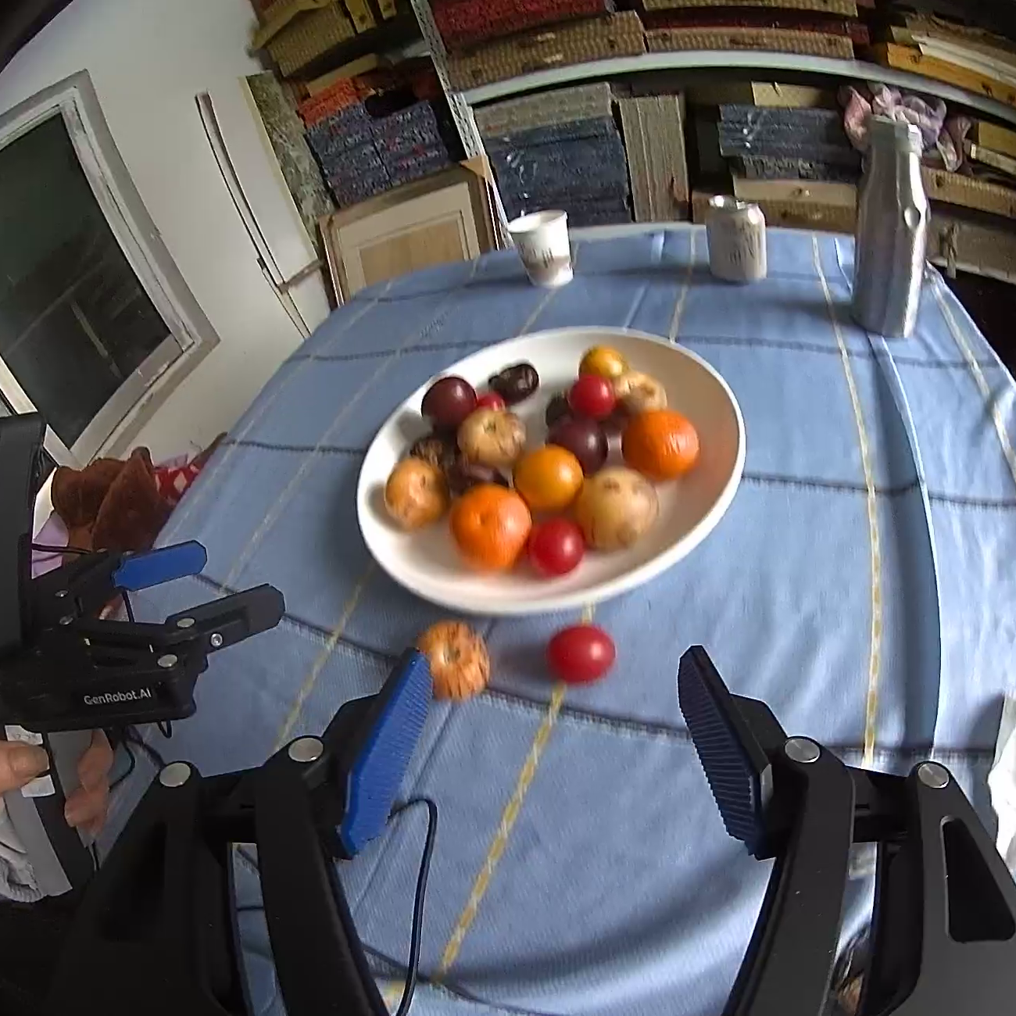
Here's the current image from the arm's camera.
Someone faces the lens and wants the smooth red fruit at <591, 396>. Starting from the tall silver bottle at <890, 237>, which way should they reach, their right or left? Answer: Right.
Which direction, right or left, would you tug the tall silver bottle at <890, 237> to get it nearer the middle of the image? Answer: Left.
